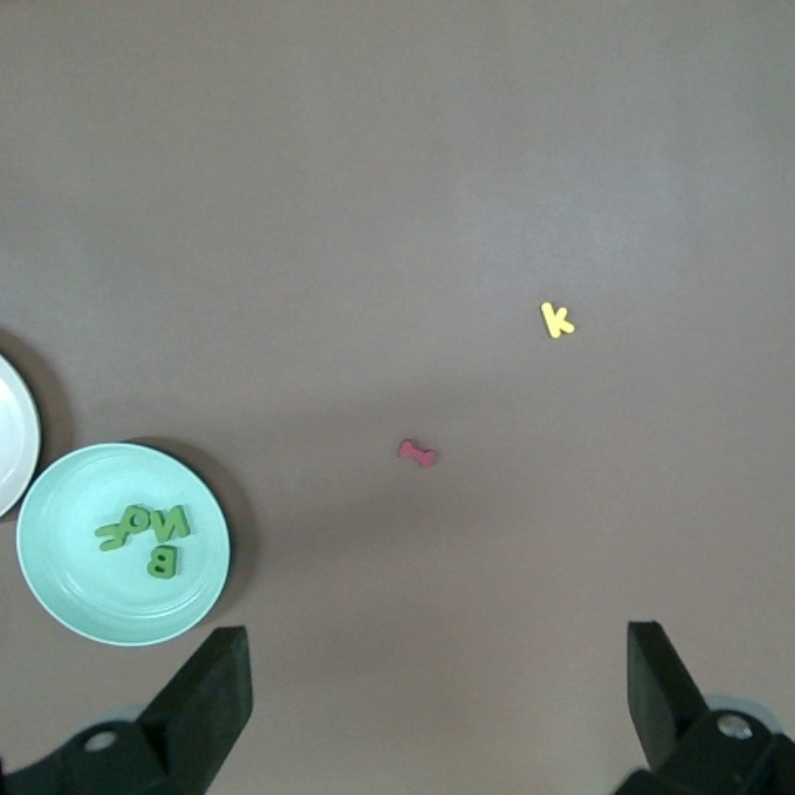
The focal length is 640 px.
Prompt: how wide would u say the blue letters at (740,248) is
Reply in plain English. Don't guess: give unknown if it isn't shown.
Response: unknown

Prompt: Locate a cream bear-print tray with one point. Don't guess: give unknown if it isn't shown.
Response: unknown

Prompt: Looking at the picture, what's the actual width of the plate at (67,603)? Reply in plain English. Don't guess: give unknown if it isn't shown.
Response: The plate at (67,603) has a width of 19.7cm.

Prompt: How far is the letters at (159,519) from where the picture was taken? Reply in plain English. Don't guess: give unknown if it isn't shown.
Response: In camera coordinates, the letters at (159,519) has a depth of 60.8cm.

